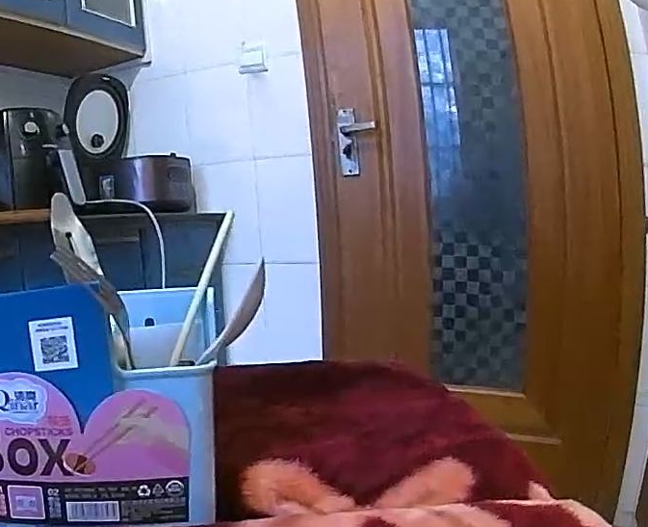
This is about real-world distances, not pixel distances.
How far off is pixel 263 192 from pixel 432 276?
1.689 ft

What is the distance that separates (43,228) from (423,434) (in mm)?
869

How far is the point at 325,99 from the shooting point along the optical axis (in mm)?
1556

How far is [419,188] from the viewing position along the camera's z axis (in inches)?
59.23

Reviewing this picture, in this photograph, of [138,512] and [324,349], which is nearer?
[138,512]

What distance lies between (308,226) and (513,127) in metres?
0.619

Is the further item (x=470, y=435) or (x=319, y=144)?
(x=319, y=144)

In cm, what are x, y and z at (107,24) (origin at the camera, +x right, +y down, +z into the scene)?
(-55.5, -71.8, 152.7)

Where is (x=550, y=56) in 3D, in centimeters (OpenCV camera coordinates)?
(59.6, -55.8, 138.7)

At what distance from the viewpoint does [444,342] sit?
151.7cm

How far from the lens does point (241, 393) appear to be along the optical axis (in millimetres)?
491

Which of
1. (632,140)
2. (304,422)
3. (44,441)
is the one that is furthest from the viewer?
(632,140)

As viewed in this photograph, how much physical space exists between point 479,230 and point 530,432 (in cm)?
52.6

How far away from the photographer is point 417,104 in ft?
4.886

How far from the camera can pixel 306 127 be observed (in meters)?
1.603

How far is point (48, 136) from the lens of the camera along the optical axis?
1.253 meters

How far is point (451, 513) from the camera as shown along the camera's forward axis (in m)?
0.266

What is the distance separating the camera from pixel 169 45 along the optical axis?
5.569 feet

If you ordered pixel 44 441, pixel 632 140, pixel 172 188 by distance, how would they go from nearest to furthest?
1. pixel 44 441
2. pixel 632 140
3. pixel 172 188

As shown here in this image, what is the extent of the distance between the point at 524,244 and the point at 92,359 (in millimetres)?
1351

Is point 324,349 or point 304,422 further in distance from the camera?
point 324,349

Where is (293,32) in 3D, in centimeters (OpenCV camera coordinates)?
(-5.1, -65.8, 158.8)

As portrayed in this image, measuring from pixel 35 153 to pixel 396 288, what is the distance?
93.8 cm
